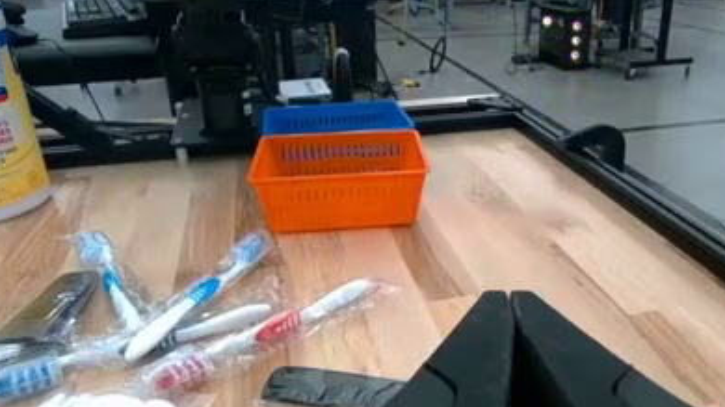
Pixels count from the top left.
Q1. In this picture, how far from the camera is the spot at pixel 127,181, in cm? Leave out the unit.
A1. 68.1

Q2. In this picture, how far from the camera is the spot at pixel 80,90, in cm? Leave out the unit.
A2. 116.3

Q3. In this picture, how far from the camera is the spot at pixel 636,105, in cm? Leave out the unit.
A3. 394.4

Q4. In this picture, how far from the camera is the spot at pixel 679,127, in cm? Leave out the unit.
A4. 352.3

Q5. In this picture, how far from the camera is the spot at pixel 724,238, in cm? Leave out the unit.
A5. 45.2

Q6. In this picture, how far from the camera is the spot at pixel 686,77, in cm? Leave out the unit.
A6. 453.9

